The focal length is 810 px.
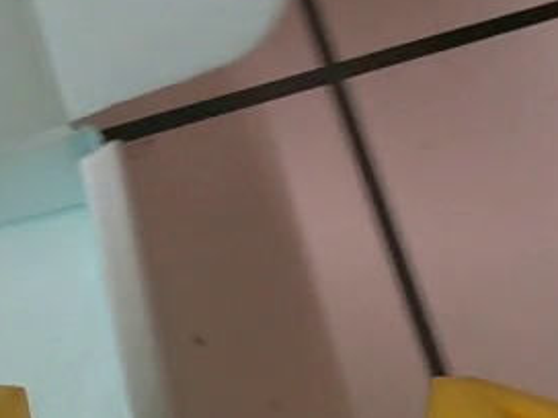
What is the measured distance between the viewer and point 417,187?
17.1 centimetres

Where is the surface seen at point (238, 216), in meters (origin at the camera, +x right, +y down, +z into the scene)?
(-0.008, 0.001, 0.166)

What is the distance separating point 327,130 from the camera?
17.1 centimetres

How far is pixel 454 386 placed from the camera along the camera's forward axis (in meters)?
0.089

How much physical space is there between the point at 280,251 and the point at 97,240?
37 mm

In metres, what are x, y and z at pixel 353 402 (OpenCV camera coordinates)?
(0.014, 0.037, 0.164)

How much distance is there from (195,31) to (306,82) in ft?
0.236

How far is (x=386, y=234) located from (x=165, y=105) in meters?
0.053

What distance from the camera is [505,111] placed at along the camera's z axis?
6.92 inches

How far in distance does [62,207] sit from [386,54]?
76 mm

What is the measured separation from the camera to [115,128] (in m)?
0.165

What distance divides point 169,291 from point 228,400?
0.024 metres

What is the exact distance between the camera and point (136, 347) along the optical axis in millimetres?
160

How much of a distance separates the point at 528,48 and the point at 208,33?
10.0 cm

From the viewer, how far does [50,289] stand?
0.159m

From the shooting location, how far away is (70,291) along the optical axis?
0.524 feet

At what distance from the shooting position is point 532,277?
171 millimetres

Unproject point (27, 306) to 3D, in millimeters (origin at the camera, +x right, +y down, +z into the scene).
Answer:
(-50, 19, 158)
